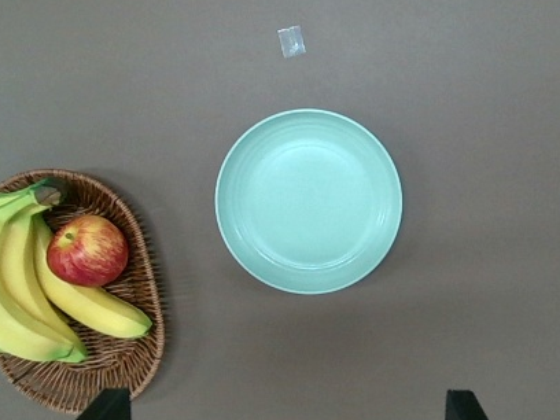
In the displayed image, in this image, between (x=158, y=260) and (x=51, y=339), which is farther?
(x=158, y=260)

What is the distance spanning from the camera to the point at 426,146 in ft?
1.835

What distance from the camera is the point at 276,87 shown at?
1.877ft

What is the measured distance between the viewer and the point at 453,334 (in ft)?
1.923

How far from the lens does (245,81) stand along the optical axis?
0.576 meters

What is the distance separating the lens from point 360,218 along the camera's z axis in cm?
57.5

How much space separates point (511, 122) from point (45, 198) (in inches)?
19.24

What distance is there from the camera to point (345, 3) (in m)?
0.549

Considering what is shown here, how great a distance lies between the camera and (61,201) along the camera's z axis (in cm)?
57.7

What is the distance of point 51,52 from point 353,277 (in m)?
0.413

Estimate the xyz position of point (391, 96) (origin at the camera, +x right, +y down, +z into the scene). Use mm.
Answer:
(119, -121, 557)

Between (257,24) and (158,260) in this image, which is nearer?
(257,24)

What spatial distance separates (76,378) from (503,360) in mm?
495

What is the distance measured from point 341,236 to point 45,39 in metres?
0.390

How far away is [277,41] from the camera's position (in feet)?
1.853

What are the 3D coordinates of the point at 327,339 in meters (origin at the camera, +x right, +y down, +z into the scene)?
(0.055, 0.148, 0.608)

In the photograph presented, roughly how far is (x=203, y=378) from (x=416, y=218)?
1.016 ft

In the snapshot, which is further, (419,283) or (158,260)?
(158,260)

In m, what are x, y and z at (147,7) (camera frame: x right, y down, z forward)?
(-0.141, -0.218, 0.579)

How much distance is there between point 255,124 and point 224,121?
1.37 inches

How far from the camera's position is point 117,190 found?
2.020 feet
